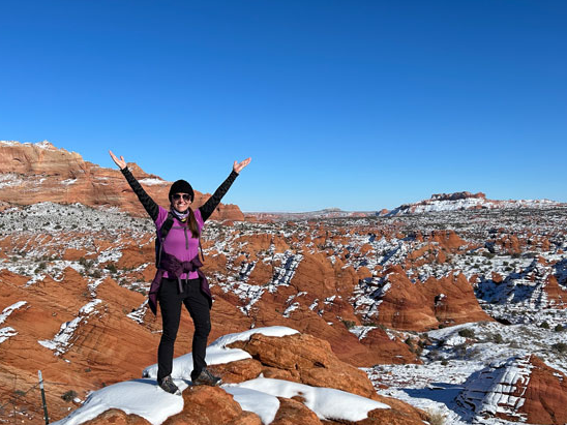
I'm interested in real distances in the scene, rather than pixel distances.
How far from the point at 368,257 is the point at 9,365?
36671mm

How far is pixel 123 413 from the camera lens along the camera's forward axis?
3.91 metres

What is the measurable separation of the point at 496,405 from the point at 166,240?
15.4 m

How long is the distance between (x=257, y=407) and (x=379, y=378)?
50.9 feet

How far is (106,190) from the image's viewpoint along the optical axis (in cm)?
7633

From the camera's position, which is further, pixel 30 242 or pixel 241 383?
pixel 30 242

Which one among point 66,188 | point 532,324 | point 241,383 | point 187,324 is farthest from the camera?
point 66,188

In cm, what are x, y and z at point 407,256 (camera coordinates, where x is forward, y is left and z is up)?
(4378, -1216, -460)

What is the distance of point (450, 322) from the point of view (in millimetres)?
29285

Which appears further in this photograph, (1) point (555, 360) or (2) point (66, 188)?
(2) point (66, 188)

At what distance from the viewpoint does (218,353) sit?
6.79 metres

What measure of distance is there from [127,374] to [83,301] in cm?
573

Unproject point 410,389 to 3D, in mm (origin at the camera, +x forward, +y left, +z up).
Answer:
(17775, -5232, -7419)

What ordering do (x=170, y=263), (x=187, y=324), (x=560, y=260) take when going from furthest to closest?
1. (x=560, y=260)
2. (x=187, y=324)
3. (x=170, y=263)

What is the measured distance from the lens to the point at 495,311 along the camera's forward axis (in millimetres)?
32309

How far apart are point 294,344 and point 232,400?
106 inches

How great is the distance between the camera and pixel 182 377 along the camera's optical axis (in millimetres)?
5363

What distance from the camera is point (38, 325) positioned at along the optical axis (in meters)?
14.4

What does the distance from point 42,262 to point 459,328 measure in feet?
92.7

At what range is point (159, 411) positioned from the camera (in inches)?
165

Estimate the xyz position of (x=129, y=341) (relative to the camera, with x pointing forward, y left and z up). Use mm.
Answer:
(15212, 5863, -4941)

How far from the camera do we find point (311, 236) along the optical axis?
60.8m

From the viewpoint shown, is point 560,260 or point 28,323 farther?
point 560,260
